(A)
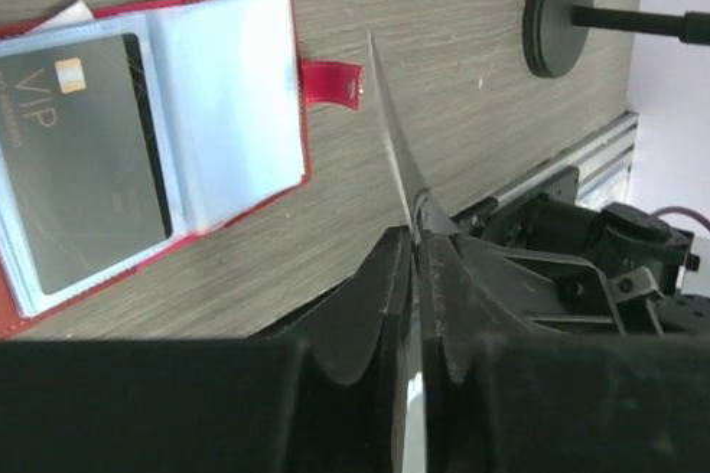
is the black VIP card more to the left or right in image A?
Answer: Left
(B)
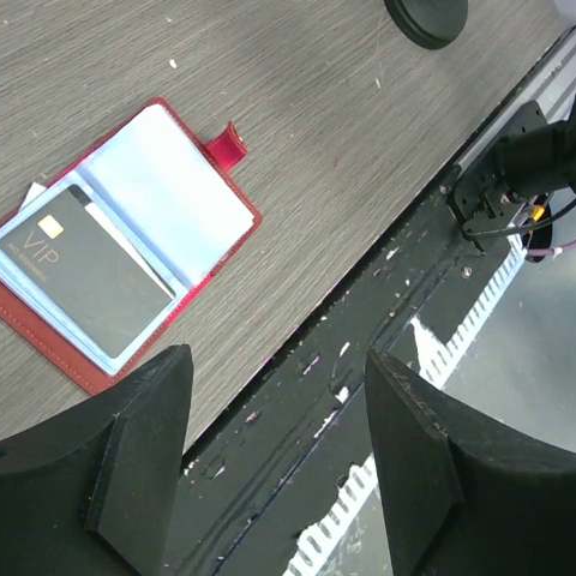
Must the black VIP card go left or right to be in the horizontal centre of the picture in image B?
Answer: Right
